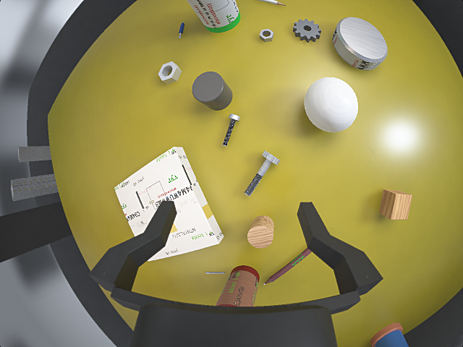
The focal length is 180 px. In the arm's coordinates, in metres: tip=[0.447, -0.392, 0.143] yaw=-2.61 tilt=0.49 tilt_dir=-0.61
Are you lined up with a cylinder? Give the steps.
Cylinder: at (261, 232)
Where the gripper would land: (259, 179)
Error right in the image ≈ 0.008 m
Error up in the image ≈ -0.060 m
Image right, in the arm's axes = (cos(yaw), sin(yaw)) = (cos(-2.61), sin(-2.61)) = (-0.862, -0.507)
Image up, in the arm's axes = (-sin(yaw), cos(yaw)) = (0.507, -0.862)
Move = error right * image right + error up * image up = 0.008 * (-0.862, -0.507) + (-0.060) * (0.507, -0.862) = (-0.037, 0.048) m
New position = tip + move = (0.447, -0.392) + (-0.037, 0.048) = (0.410, -0.344) m
Length of the move = sqrt((-0.037)^2 + 0.048^2) = 0.061 m
Lined up (within 0.02 m)? 0.061 >= 0.02, so no
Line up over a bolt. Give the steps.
Bolt: at (261, 172)
Where the gripper would land: (259, 179)
Error right in the image ≈ 0.003 m
Error up in the image ≈ 0.011 m
Image right, in the arm's axes = (cos(yaw), sin(yaw)) = (cos(-2.61), sin(-2.61)) = (-0.862, -0.507)
Image up, in the arm's axes = (-sin(yaw), cos(yaw)) = (0.507, -0.862)
Move = error right * image right + error up * image up = 0.003 * (-0.862, -0.507) + 0.011 * (0.507, -0.862) = (0.003, -0.011) m
New position = tip + move = (0.447, -0.392) + (0.003, -0.011) = (0.450, -0.403) m
Length of the move = sqrt(0.003^2 + (-0.011)^2) = 0.011 m
Lined up before the move (within 0.02 m)? 0.011 < 0.02, so yes
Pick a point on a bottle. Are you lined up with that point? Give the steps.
Bottle: at (240, 288)
Where the gripper would land: (259, 179)
Error right in the image ≈ -0.013 m
Error up in the image ≈ -0.140 m
Image right, in the arm's axes = (cos(yaw), sin(yaw)) = (cos(-2.61), sin(-2.61)) = (-0.862, -0.507)
Image up, in the arm's axes = (-sin(yaw), cos(yaw)) = (0.507, -0.862)
Move = error right * image right + error up * image up = -0.013 * (-0.862, -0.507) + (-0.140) * (0.507, -0.862) = (-0.060, 0.127) m
New position = tip + move = (0.447, -0.392) + (-0.060, 0.127) = (0.387, -0.265) m
Length of the move = sqrt((-0.060)^2 + 0.127^2) = 0.140 m
Lined up (within 0.02 m)? 0.140 >= 0.02, so no
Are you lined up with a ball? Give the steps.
Ball: at (330, 104)
Where the gripper would land: (259, 179)
Error right in the image ≈ 0.080 m
Error up in the image ≈ 0.086 m
Image right, in the arm's axes = (cos(yaw), sin(yaw)) = (cos(-2.61), sin(-2.61)) = (-0.862, -0.507)
Image up, in the arm's axes = (-sin(yaw), cos(yaw)) = (0.507, -0.862)
Move = error right * image right + error up * image up = 0.080 * (-0.862, -0.507) + 0.086 * (0.507, -0.862) = (-0.025, -0.115) m
New position = tip + move = (0.447, -0.392) + (-0.025, -0.115) = (0.422, -0.507) m
Length of the move = sqrt((-0.025)^2 + (-0.115)^2) = 0.118 m
Lined up (within 0.02 m)? 0.118 >= 0.02, so no
